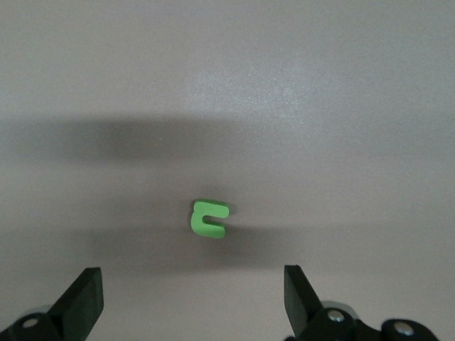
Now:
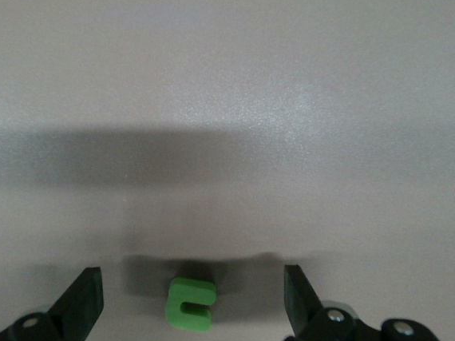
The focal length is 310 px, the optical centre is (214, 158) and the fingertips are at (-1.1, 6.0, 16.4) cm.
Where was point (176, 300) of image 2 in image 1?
[199, 214]
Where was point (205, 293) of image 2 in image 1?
[221, 209]
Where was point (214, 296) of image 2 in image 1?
[227, 211]
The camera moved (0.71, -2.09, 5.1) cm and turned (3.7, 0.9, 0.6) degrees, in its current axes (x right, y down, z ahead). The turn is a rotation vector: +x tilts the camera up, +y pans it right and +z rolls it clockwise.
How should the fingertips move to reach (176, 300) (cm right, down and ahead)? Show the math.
Same point in image 1: (199, 214)
Lens distortion: small
Corrected for the turn = (199, 214) rotated by (-3.7, -0.9, -0.6) degrees = (195, 235)
Disparity in y = 235 − 300 = -65 px
Pixels from centre = 235 − 158 = 77 px
Depth = (focal length × move down − pixels from centre × move ahead) / disparity = (310 × (-2.09) − 77 × 5.1) / (-65) = (-647.9 − 392.7) / (-65) = -1040.6 / (-65) = 16.0 cm
Right of the camera = (x − centre x) × depth / focal length = (176 − 214) × 16.0 / 310 = -2.0 cm
Down from the camera = (y − centre y) × depth / focal length = (300 − 158) × 16.0 / 310 = 7.3 cm
From the fingertips = (right, down, depth) − fingertips = (-2.0, 7.3, 16.0) − (-1.1, 6.0, 16.4) = (-0.9, 1.3, -0.4) cm
Between the fingers? maybe
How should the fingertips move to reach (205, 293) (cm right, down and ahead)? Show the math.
Same point in image 1: (221, 209)
Lens distortion: small
Corrected for the turn = (221, 209) rotated by (-3.7, -0.9, -0.6) degrees = (217, 230)
Disparity in y = 230 − 293 = -63 px
Pixels from centre = 230 − 158 = 72 px
Depth = (focal length × move down − pixels from centre × move ahead) / disparity = (310 × (-2.09) − 72 × 5.1) / (-63) = (-647.9 − 367.2) / (-63) = -1015.1 / (-63) = 16.1 cm
Right of the camera = (x − centre x) × depth / focal length = (205 − 214) × 16.1 / 310 = -0.5 cm
Down from the camera = (y − centre y) × depth / focal length = (293 − 158) × 16.1 / 310 = 7.0 cm
From the fingertips = (right, down, depth) − fingertips = (-0.5, 7.0, 16.1) − (-1.1, 6.0, 16.4) = (0.6, 1.0, -0.3) cm
Between the fingers? maybe
